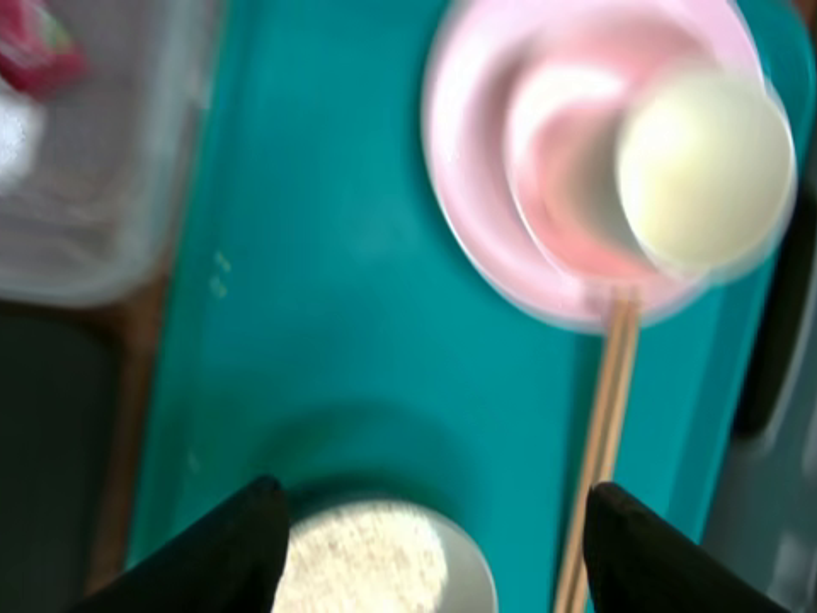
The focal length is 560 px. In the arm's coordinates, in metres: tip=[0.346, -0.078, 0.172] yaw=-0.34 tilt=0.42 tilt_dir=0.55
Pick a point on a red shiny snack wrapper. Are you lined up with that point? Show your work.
Red shiny snack wrapper: at (19, 40)
Going straight down, the gripper lands at: (339, 329)
Error right in the image: about -0.113 m
Error up in the image: about 0.114 m
Image right, in the arm's axes = (cos(yaw), sin(yaw)) = (cos(-0.34), sin(-0.34)) = (0.943, -0.333)
Image up, in the arm's axes = (-sin(yaw), cos(yaw)) = (0.333, 0.943)
Move = error right * image right + error up * image up = -0.113 * (0.943, -0.333) + 0.114 * (0.333, 0.943) = (-0.069, 0.145) m
New position = tip + move = (0.346, -0.078) + (-0.069, 0.145) = (0.277, 0.067) m
Length of the move = sqrt((-0.069)^2 + 0.145^2) = 0.161 m
Lined up (within 0.02 m)? 0.161 >= 0.02, so no
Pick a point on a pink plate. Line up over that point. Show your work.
Pink plate: at (489, 33)
Going straight down, the gripper lands at: (339, 329)
Error right in the image: about 0.069 m
Error up in the image: about 0.137 m
Image right, in the arm's axes = (cos(yaw), sin(yaw)) = (cos(-0.34), sin(-0.34)) = (0.943, -0.333)
Image up, in the arm's axes = (-sin(yaw), cos(yaw)) = (0.333, 0.943)
Move = error right * image right + error up * image up = 0.069 * (0.943, -0.333) + 0.137 * (0.333, 0.943) = (0.111, 0.106) m
New position = tip + move = (0.346, -0.078) + (0.111, 0.106) = (0.457, 0.028) m
Length of the move = sqrt(0.111^2 + 0.106^2) = 0.153 m
Already lined up (within 0.02 m)? 0.153 >= 0.02, so no
